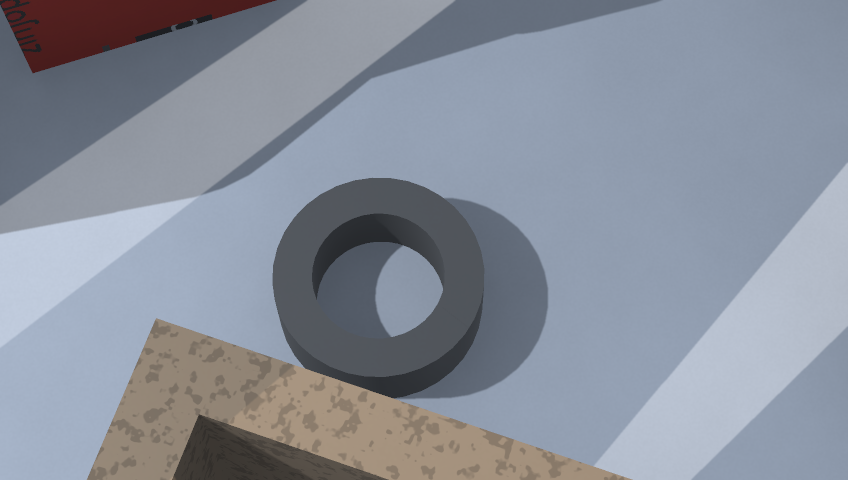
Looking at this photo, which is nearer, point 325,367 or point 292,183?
point 325,367

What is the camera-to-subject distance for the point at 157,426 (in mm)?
304

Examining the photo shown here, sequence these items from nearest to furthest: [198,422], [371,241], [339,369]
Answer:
[198,422], [339,369], [371,241]

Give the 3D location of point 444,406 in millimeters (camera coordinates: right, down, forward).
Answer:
(5, 41, 429)

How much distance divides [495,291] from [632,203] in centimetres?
4.3

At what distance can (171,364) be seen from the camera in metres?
0.308

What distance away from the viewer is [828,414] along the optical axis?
42.8cm

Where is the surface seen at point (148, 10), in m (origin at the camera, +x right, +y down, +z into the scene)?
(-0.071, -0.059, 0.452)

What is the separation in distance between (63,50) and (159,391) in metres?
0.175

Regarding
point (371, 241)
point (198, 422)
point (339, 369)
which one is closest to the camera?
point (198, 422)

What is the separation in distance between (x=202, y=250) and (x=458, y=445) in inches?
6.23

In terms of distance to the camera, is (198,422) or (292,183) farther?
(292,183)

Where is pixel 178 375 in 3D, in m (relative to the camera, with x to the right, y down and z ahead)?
(-0.043, 0.024, 0.307)

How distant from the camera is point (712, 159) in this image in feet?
1.485

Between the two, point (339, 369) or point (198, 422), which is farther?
point (339, 369)

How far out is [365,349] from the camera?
41.5 cm

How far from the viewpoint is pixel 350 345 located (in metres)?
0.415

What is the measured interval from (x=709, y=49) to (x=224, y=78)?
0.421 feet

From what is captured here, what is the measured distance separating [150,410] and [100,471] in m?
0.013

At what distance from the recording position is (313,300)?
41.9 cm

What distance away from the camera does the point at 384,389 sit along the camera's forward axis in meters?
0.422

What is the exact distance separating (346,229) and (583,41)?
0.283 ft

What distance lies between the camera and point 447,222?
42.6 centimetres
